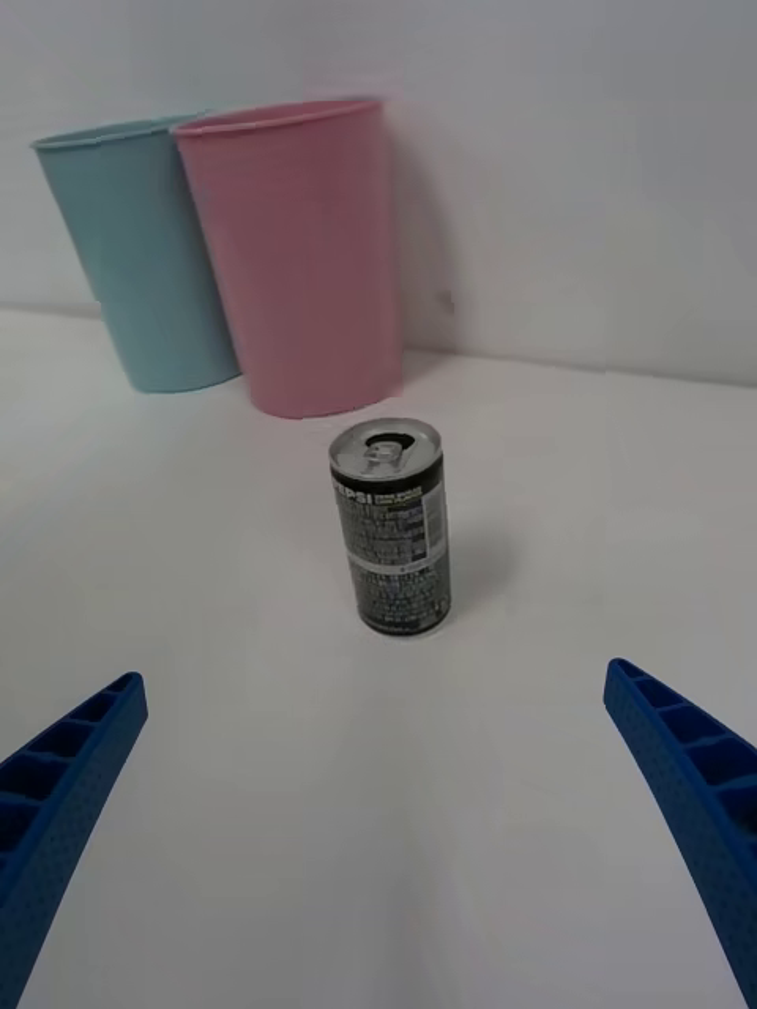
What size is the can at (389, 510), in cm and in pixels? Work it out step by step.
Real size ≈ 11.2 cm
Opposite edges: (382, 418), (400, 636)
Size in pixels = √((400 − 382)² + (636 − 418)²) = 219 px
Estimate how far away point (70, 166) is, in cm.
48.9
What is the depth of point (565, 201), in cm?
48.4
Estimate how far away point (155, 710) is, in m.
0.305
